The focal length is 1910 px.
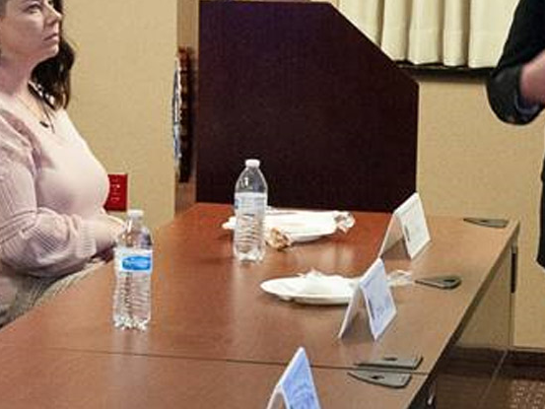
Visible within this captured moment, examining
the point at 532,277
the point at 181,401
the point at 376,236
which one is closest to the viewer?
the point at 181,401

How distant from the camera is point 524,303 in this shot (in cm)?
612

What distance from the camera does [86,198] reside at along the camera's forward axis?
445 centimetres

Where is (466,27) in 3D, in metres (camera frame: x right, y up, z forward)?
(0.61, 0.56, 5.98)

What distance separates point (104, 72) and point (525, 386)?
5.56ft

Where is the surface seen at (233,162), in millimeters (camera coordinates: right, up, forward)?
(-91, 99, 4485)

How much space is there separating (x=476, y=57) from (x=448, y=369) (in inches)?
106

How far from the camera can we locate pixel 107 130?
6.29 meters

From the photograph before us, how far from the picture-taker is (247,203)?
13.1 ft

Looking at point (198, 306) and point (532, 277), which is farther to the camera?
point (532, 277)

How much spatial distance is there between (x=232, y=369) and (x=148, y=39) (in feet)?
10.8

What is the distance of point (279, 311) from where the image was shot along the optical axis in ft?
11.3

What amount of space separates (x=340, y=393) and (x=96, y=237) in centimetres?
157

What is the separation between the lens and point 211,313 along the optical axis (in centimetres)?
342

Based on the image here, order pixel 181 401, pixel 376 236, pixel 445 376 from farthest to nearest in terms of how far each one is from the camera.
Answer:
pixel 376 236 > pixel 445 376 > pixel 181 401

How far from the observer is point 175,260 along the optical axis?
3.90 m

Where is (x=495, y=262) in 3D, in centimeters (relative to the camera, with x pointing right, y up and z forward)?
(47, -12, 403)

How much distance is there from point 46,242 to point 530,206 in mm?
2242

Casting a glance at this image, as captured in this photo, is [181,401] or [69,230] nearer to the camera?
[181,401]

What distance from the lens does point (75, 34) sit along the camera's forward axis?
6251 mm

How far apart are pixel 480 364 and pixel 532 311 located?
228 cm

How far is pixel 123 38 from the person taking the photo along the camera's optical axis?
6.22 m

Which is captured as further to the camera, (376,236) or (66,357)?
(376,236)
